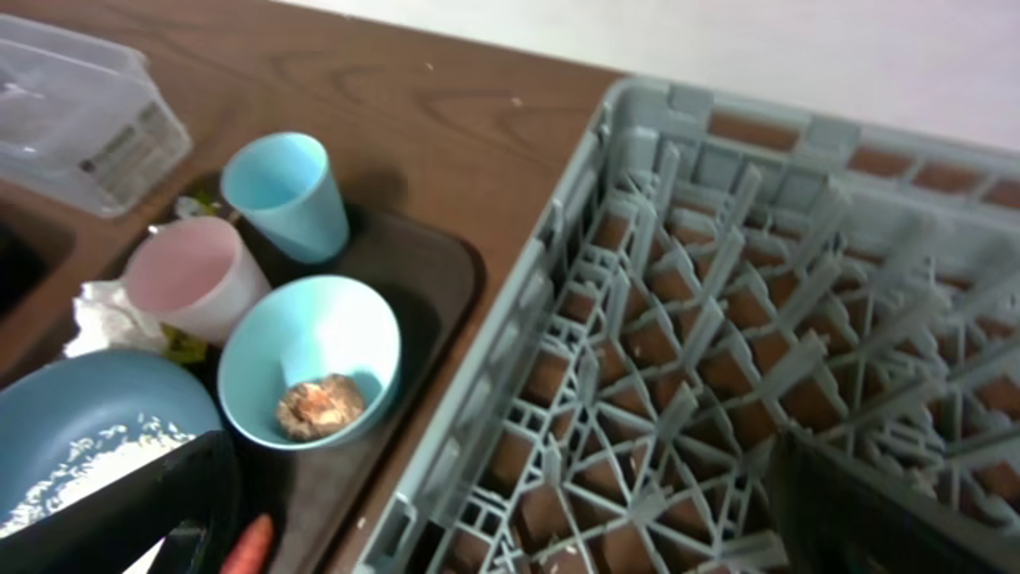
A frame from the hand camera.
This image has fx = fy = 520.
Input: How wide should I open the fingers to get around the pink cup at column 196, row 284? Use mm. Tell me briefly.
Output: Approximately 81mm.
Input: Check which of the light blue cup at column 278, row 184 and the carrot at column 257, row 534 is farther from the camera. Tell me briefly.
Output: That's the light blue cup.
